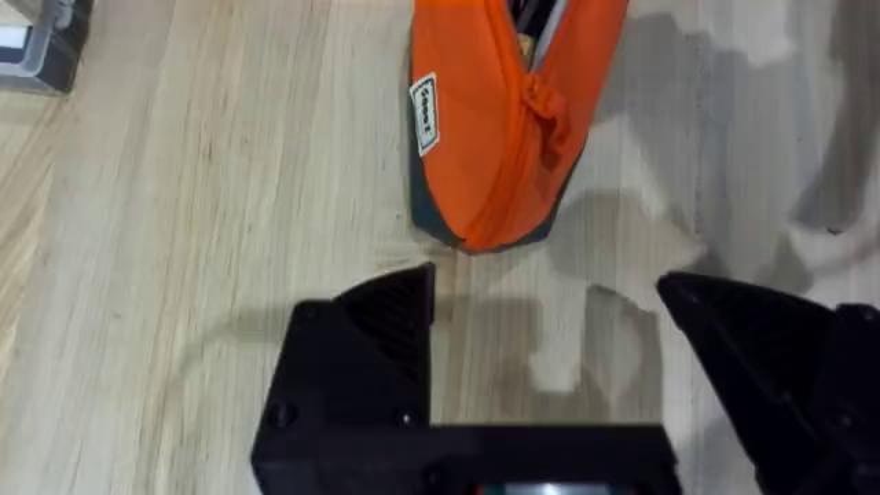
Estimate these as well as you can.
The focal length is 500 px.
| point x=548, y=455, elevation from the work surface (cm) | 20 |
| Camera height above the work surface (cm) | 28 |
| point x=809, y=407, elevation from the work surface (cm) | 18 |
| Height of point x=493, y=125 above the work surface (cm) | 8 |
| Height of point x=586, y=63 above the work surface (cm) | 8 |
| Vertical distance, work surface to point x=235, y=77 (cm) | 0 |
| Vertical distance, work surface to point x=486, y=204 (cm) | 6 |
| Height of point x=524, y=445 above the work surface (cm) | 20 |
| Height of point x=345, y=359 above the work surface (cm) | 18 |
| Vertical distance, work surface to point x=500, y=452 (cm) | 20 |
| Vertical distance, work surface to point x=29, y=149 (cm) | 0 |
